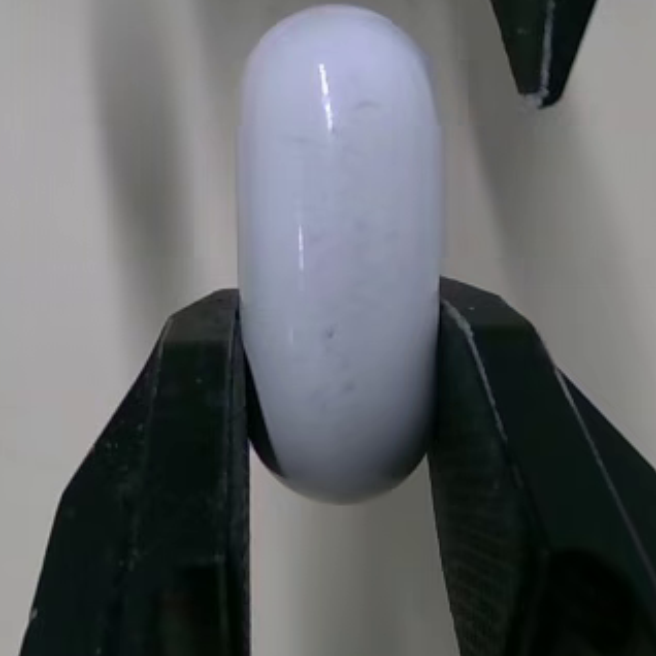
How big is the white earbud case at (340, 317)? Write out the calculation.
True span ≈ 4.9 cm
Edge pixels: (340, 5), (340, 504)
Apparent span = 504 - 5 = 499 px
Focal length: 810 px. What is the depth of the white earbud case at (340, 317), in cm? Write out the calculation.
Depth = focal length * true span / apparent span = 810 * 4.9 / 499 = 8.0 cm
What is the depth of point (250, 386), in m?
0.079
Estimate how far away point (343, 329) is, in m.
0.073
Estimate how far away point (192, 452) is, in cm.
6.5
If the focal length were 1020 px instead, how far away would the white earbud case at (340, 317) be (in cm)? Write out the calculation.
Depth = focal length * true span / apparent span = 1020 * 4.9 / 499 = 10.0 cm
